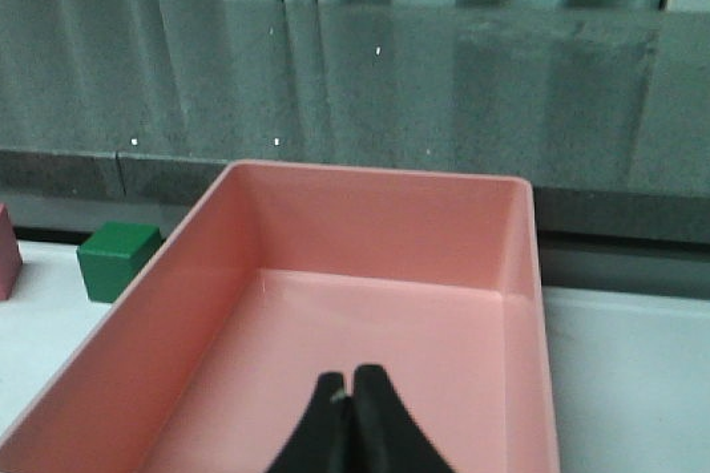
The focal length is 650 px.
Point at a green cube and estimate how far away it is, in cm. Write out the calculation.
Pixel: (113, 255)
Edge pixels: (85, 287), (138, 224)
Span in the image = sqrt((138 - 85)**2 + (287 - 224)**2) = 82 px
Physical span ~ 6.7 cm
Distance from the camera = focal length * physical span / span in the image = 650 * 6.7 / 82 = 53.1 cm
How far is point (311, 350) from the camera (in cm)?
48.9
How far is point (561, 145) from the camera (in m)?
0.580
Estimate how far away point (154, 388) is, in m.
0.416
